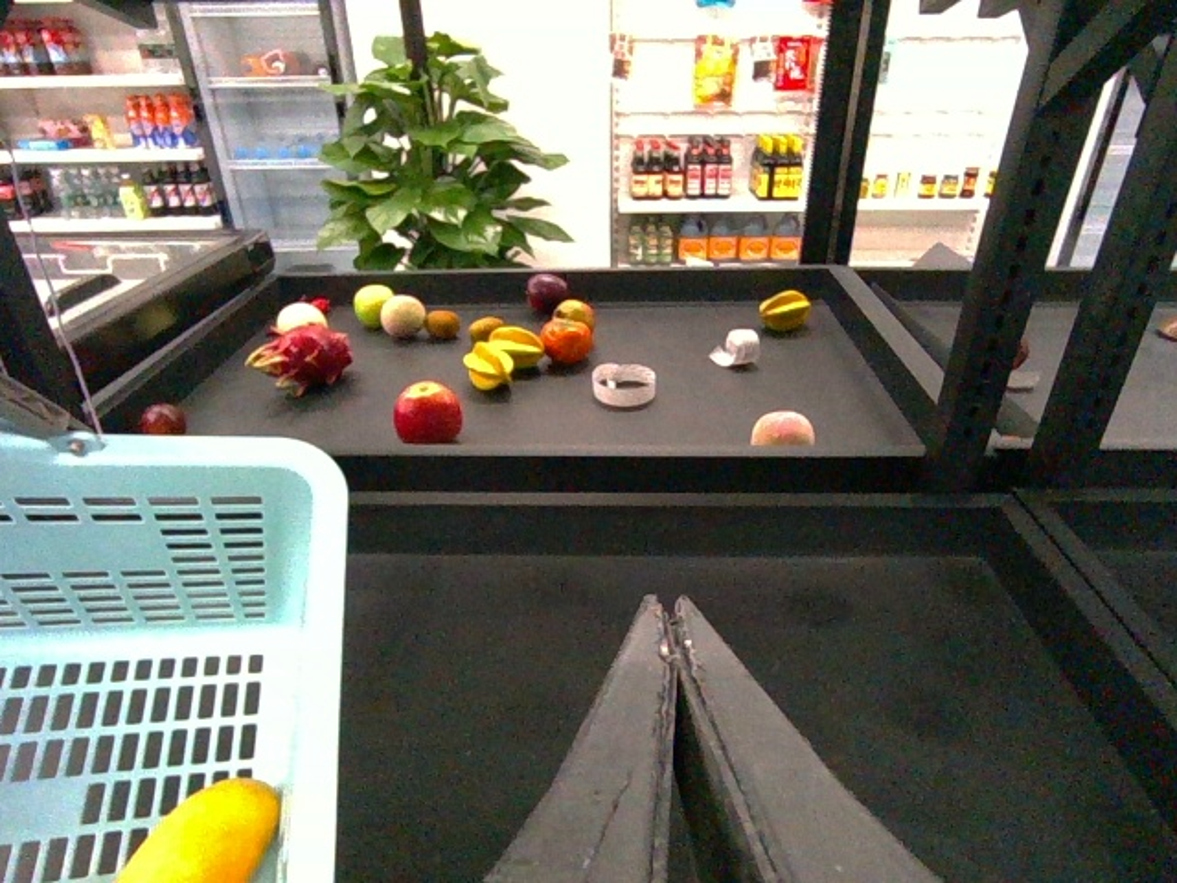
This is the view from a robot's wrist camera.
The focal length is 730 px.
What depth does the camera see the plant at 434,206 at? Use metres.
About 2.103 m.

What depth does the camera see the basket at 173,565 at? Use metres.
About 0.437 m.

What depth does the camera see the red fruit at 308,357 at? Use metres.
About 1.137 m.

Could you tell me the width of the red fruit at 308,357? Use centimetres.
About 12.6 cm.

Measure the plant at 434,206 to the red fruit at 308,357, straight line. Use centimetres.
About 111.5 cm.

